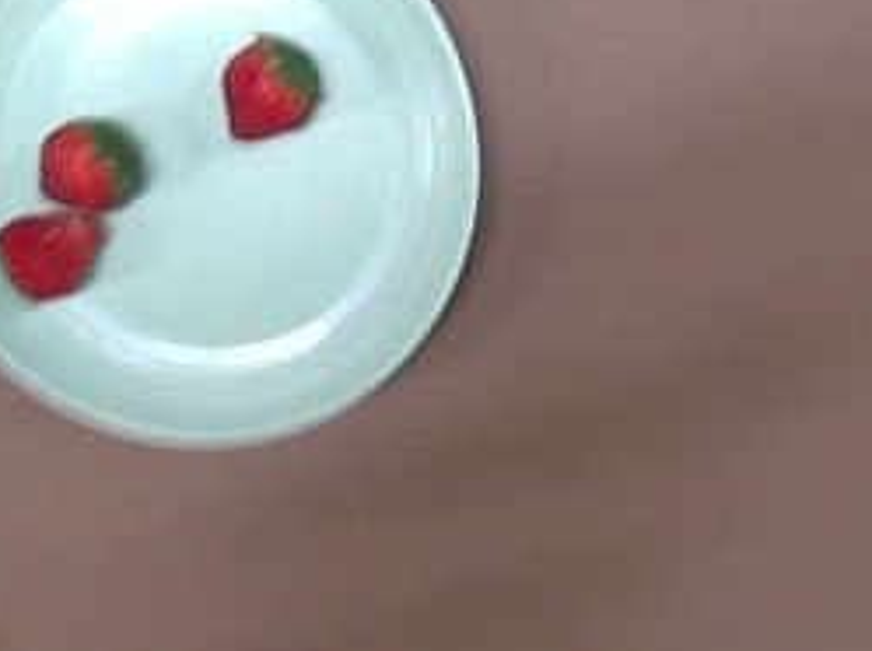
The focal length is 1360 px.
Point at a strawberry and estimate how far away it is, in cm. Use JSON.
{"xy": [271, 85], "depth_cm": 44.3}
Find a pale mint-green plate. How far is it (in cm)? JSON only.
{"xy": [271, 271], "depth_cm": 49.1}
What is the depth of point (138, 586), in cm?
54.1
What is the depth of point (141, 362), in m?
0.496
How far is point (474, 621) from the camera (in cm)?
55.1
